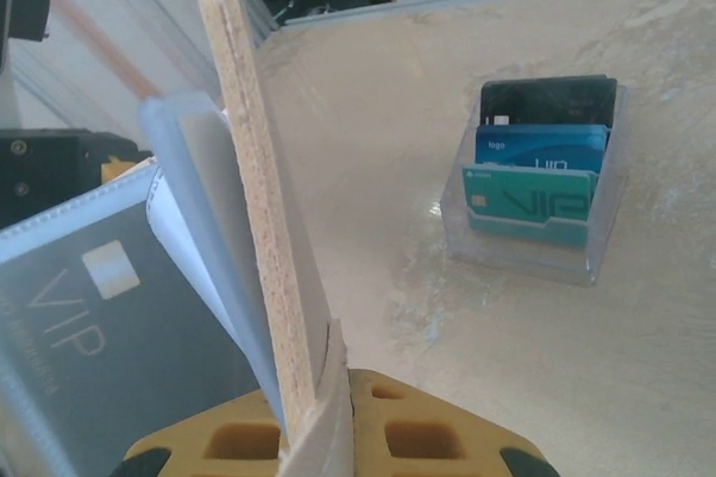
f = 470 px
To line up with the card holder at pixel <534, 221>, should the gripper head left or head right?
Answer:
right
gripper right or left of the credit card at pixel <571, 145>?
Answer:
left
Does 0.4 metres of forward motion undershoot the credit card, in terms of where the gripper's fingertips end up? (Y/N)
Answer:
N
